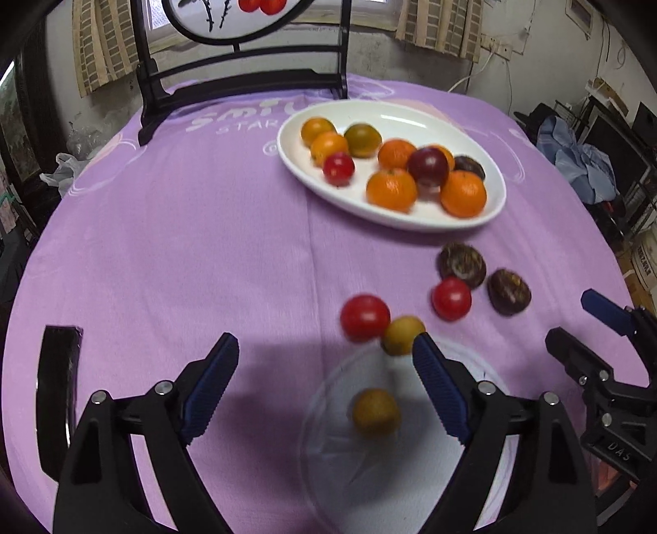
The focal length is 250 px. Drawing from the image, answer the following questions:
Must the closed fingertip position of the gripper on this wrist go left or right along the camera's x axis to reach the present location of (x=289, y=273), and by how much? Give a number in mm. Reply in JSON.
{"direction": "left", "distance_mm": 25}

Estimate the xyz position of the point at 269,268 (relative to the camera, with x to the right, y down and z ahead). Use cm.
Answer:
(-4.0, -0.2, 18.3)

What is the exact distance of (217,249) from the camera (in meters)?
0.19

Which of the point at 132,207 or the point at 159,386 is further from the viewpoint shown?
the point at 132,207

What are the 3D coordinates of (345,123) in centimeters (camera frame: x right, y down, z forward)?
(2.8, -19.7, 29.6)

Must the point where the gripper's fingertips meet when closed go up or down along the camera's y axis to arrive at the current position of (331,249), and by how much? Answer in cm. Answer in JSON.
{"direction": "up", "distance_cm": 5.1}

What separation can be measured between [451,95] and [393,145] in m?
0.40

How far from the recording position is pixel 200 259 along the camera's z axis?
0.18 metres

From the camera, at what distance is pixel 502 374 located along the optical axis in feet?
0.47

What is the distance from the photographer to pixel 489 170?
23.8 centimetres

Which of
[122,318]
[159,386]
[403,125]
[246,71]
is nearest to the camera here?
[159,386]

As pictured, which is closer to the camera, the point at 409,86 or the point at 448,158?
the point at 448,158

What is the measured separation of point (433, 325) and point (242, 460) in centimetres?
15.5

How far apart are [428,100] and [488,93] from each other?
0.85 m

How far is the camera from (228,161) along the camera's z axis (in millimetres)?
252

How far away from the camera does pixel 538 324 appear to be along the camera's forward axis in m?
0.16

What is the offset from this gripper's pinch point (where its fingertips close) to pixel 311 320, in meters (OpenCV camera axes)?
(-0.008, -0.002, 0.033)

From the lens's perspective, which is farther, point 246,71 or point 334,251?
point 246,71

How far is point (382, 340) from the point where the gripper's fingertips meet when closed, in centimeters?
4.2

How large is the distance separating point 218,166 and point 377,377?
0.848 feet

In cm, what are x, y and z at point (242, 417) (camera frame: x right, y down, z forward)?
(-4.9, 8.9, 12.7)

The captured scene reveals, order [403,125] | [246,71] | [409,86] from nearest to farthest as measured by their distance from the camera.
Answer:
[403,125], [409,86], [246,71]

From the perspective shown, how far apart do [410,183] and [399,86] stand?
39.1 centimetres

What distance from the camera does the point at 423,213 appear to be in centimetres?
21.3

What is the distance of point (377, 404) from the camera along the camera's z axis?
0.12 meters

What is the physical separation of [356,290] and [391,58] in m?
1.05

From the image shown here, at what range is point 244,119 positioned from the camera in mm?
307
